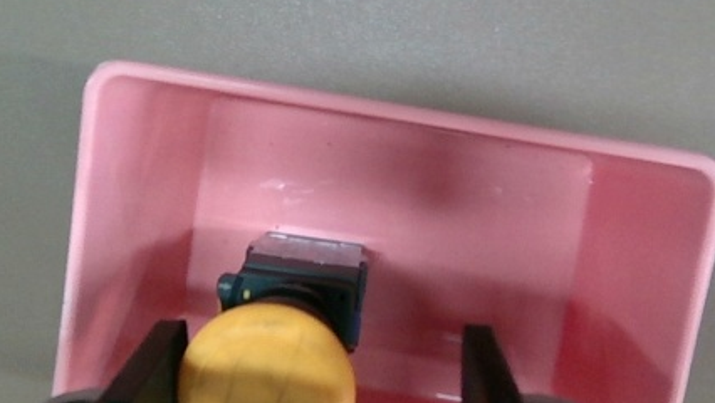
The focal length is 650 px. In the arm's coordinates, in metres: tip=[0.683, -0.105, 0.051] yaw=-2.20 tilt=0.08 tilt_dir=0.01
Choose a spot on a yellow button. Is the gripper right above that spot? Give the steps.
Yellow button: pixel (267, 390)
Going straight down, the gripper lands at: (329, 354)
Offset right in the picture ≈ -0.010 m
Offset up in the picture ≈ 0.004 m
Picture right, in the arm's axes = (cos(yaw), sin(yaw)) = (cos(-2.20), sin(-2.20)) = (-0.589, -0.808)
Picture up, in the arm's axes = (-sin(yaw), cos(yaw)) = (0.808, -0.589)
Move = offset right · picture right + offset up · picture up = -0.010 · (-0.589, -0.808) + 0.004 · (0.808, -0.589) = (0.009, 0.006) m
Goal = tip + move = (0.683, -0.105) + (0.009, 0.006) = (0.692, -0.099) m
Distance to move = √(0.009² + 0.006²) = 0.011 m
Lined up (within 0.02 m)? 0.011 < 0.02, so yes
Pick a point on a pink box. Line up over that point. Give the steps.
Pink box: pixel (636, 252)
Going straight down, the gripper lands at: (329, 354)
Offset right in the picture ≈ 0.083 m
Offset up in the picture ≈ 0.022 m
Picture right, in the arm's axes = (cos(yaw), sin(yaw)) = (cos(-2.20), sin(-2.20)) = (-0.589, -0.808)
Picture up, in the arm's axes = (-sin(yaw), cos(yaw)) = (0.808, -0.589)
Move = offset right · picture right + offset up · picture up = 0.083 · (-0.589, -0.808) + 0.022 · (0.808, -0.589) = (-0.031, -0.080) m
Goal = tip + move = (0.683, -0.105) + (-0.031, -0.080) = (0.652, -0.185) m
Distance to move = √((-0.031)² + (-0.080)²) = 0.086 m
Lined up already (within 0.02 m)? 0.086 ≥ 0.02, so no
